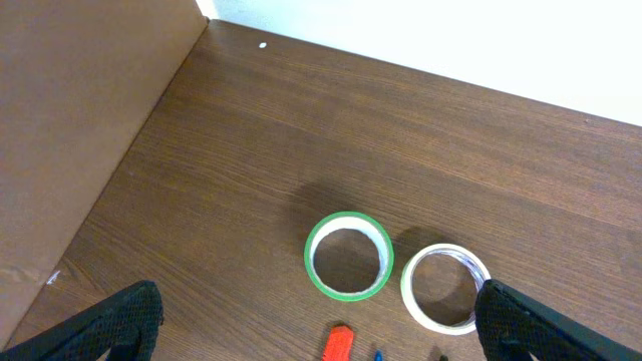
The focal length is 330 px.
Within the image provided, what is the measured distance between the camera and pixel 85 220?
0.41m

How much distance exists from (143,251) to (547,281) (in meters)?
0.47

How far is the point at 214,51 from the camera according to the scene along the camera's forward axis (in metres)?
0.50

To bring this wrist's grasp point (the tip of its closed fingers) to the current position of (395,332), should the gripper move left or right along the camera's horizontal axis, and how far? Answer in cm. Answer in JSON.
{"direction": "right", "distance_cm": 8.0}

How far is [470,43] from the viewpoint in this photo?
405 millimetres

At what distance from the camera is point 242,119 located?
1.488ft

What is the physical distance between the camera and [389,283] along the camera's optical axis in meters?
0.36

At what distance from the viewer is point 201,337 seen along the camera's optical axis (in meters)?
0.35

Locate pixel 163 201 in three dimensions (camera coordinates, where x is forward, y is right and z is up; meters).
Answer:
(0.414, -0.202, -0.025)

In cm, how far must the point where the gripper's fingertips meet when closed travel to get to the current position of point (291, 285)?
28.8

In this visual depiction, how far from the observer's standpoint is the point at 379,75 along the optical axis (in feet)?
1.55

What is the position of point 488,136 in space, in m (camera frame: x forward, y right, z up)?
(0.428, 0.219, 0.059)

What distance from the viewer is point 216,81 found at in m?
0.48

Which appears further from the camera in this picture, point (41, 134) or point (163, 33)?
point (163, 33)

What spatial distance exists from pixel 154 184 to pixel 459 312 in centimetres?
39.8

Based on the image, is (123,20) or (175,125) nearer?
(123,20)

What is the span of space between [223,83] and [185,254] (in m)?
0.25

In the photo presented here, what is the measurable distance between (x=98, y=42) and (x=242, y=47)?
0.20 meters

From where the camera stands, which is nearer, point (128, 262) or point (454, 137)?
point (128, 262)

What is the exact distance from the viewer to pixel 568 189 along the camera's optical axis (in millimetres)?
397

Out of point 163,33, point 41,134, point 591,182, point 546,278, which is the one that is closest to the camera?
point 41,134

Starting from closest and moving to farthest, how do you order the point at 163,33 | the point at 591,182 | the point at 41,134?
the point at 41,134
the point at 591,182
the point at 163,33

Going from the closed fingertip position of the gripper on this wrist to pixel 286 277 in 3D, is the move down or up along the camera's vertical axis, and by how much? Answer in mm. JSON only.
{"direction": "down", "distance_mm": 76}

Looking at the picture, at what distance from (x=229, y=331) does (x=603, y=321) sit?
400 mm

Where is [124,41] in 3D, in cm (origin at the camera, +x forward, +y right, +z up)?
(39.2, -23.9, 17.0)

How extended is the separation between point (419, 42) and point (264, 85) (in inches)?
8.76

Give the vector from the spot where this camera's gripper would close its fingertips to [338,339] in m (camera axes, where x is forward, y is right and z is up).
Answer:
(0.244, 0.018, -0.131)
